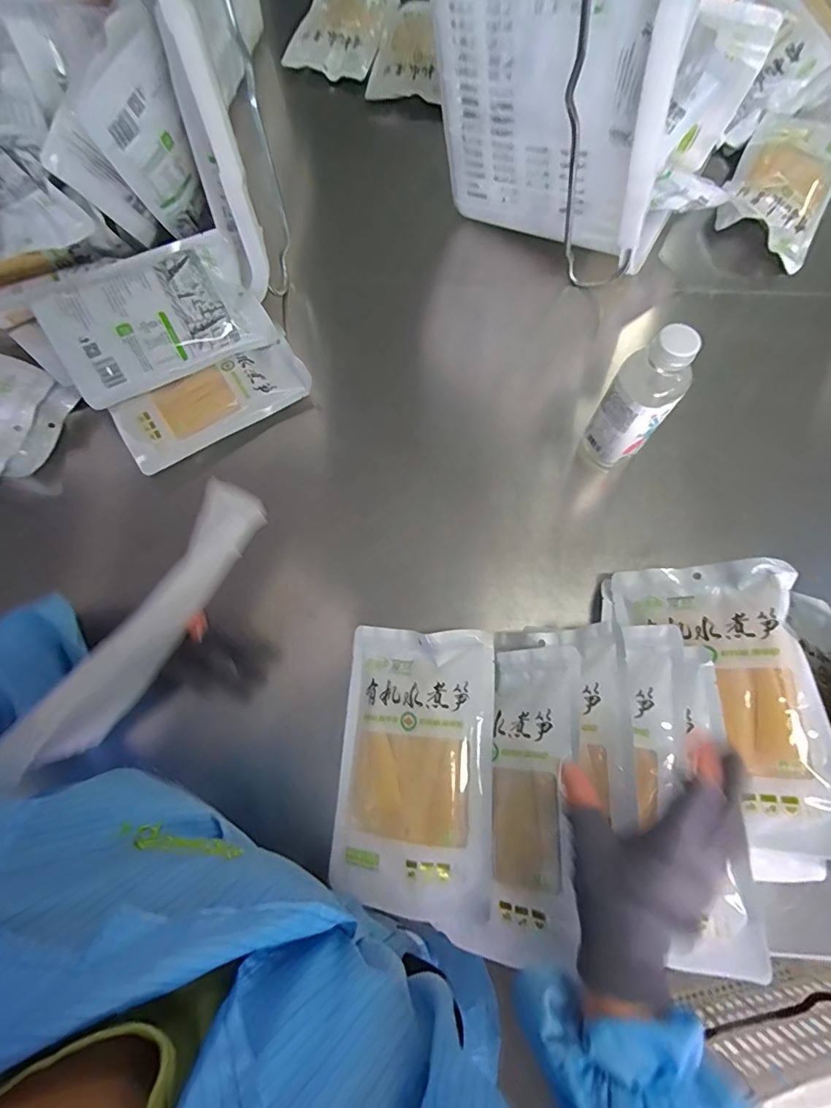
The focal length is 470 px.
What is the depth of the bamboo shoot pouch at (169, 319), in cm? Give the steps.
Edge pixels: (56, 354), (241, 280)
True size ≈ 25.4 cm
Size in the image = √((241 − 56)² + (354 − 280)²) = 199 px
Depth = focal length × true size / size in the image = 470 × 25.4 / 199 = 60.0 cm
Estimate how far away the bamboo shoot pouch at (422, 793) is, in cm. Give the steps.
Edge pixels: (416, 631), (410, 921)
True size ≈ 28.2 cm
Size in the image = √((416 − 410)² + (921 − 631)²) = 290 px
Depth = focal length × true size / size in the image = 470 × 28.2 / 290 = 45.7 cm
